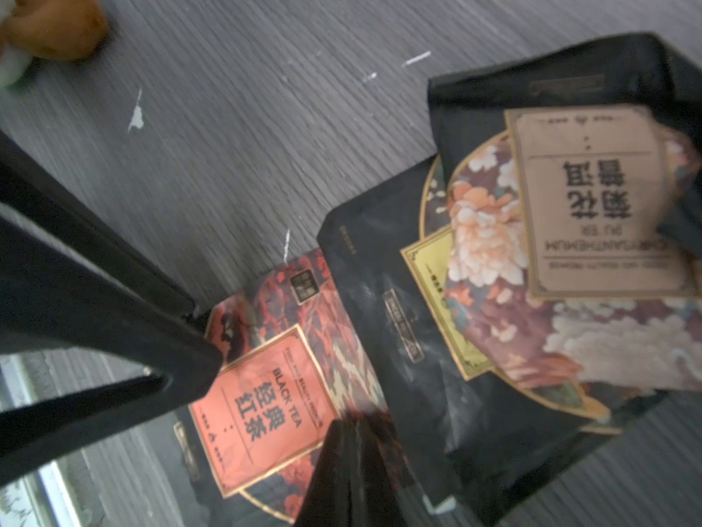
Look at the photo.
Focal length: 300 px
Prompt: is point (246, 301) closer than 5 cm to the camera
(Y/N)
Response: N

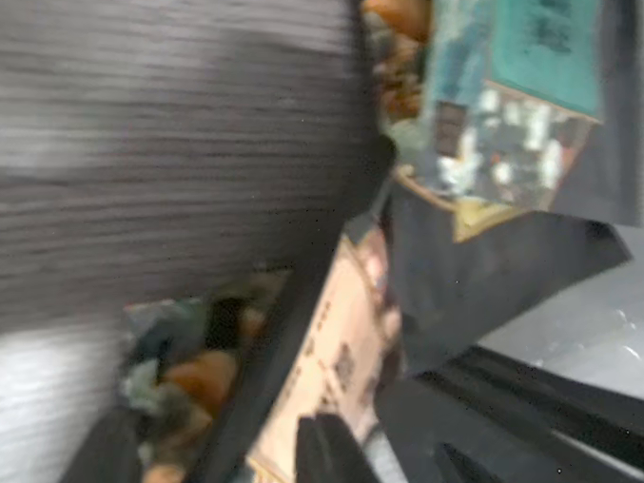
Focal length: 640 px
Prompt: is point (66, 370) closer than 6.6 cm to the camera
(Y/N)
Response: N

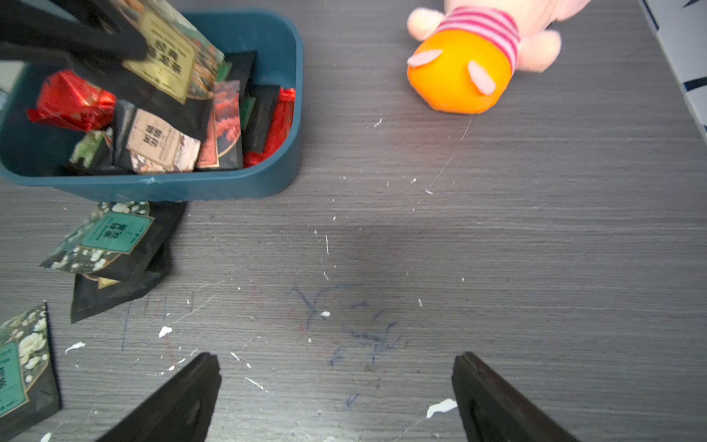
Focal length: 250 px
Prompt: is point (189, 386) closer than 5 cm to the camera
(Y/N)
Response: N

